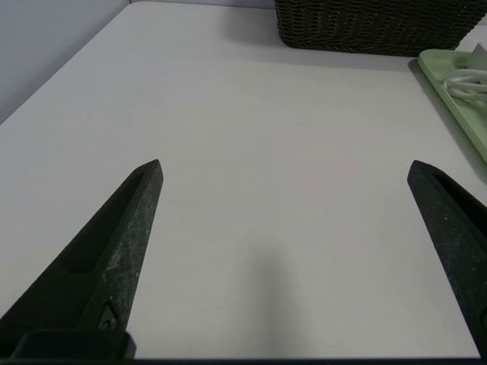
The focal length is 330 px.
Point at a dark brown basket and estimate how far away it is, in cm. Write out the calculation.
Location: (401, 25)
Endpoints: (278, 26), (474, 26)
Span in pixels = 474 - 278 = 196 px
True span ≈ 23.9 cm
Depth = focal length × true span / span in pixels = 330 × 23.9 / 196 = 40.2 cm
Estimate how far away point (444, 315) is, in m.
0.189
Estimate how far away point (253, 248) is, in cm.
21.4
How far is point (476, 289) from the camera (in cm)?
8.1
